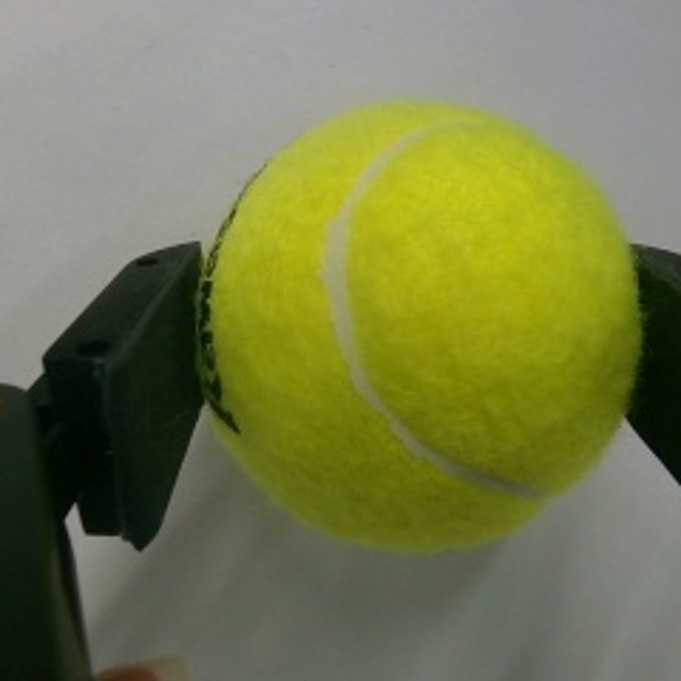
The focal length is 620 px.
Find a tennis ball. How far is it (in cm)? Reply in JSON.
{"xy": [421, 316], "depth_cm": 7.7}
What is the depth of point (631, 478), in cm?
14.7
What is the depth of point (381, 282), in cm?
7.8
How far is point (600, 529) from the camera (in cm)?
14.1
